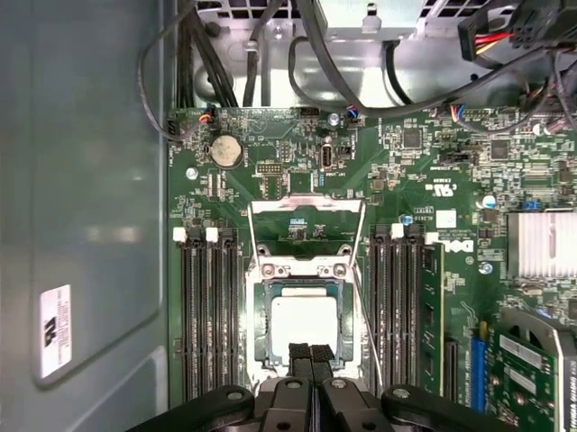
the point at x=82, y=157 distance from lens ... 14.7 centimeters.
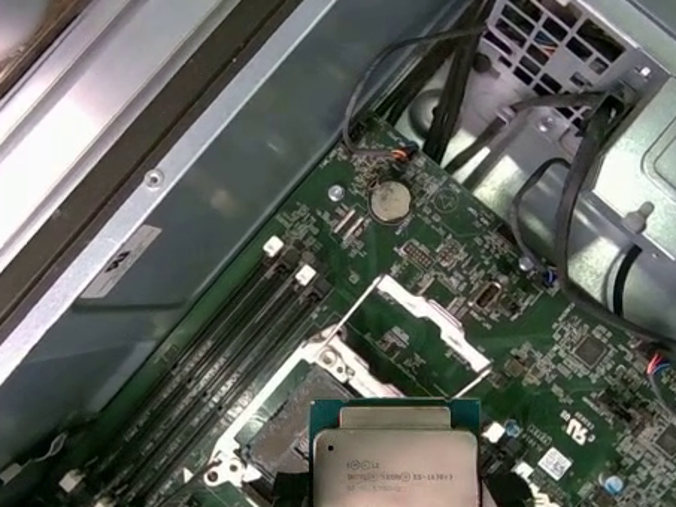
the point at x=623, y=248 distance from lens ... 29.9 centimeters.
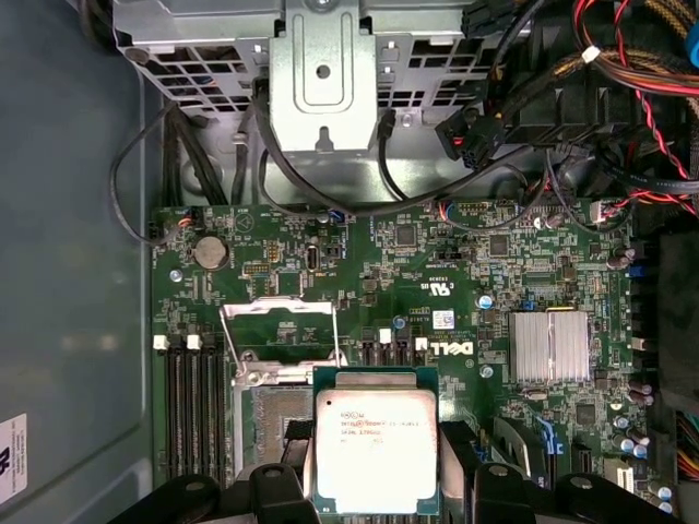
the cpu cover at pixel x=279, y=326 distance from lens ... 27.3 centimeters.
